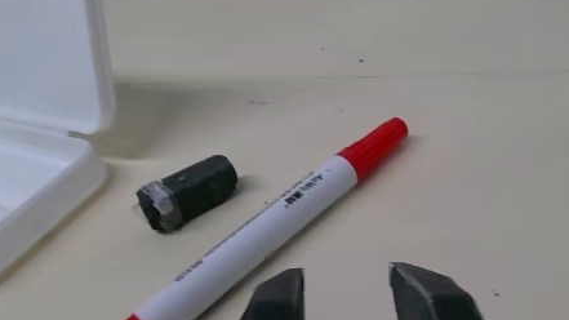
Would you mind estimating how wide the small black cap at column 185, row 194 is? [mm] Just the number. 19
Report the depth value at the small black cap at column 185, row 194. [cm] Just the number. 19.8
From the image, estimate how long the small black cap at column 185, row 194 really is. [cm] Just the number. 4.1
